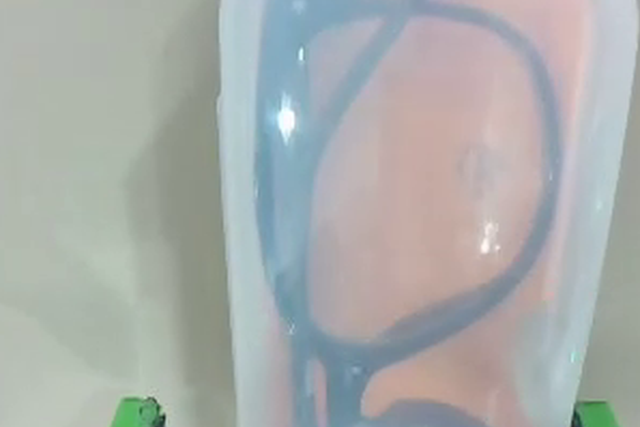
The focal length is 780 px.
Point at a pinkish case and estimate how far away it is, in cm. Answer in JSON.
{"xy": [426, 170], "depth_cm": 11.4}
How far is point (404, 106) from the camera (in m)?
0.112
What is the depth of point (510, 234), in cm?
11.8
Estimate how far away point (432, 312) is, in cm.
12.0
